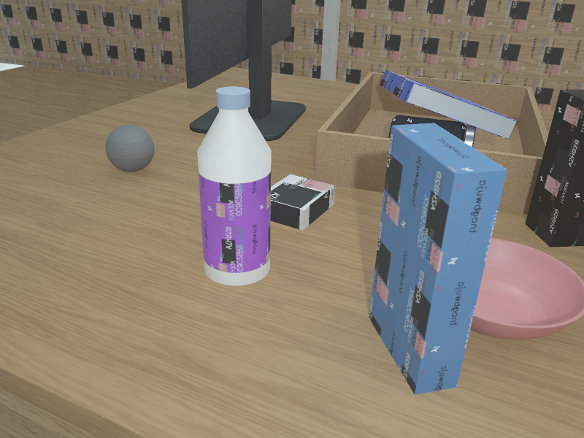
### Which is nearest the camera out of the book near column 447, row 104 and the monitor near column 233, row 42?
The book is closest.

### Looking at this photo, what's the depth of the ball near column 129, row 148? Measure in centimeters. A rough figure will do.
Somewhere near 73 centimeters.

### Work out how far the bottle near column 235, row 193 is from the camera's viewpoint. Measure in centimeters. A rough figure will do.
I'd estimate 48 centimeters.

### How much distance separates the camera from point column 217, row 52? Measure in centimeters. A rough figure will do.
Point column 217, row 52 sits about 80 centimeters away.

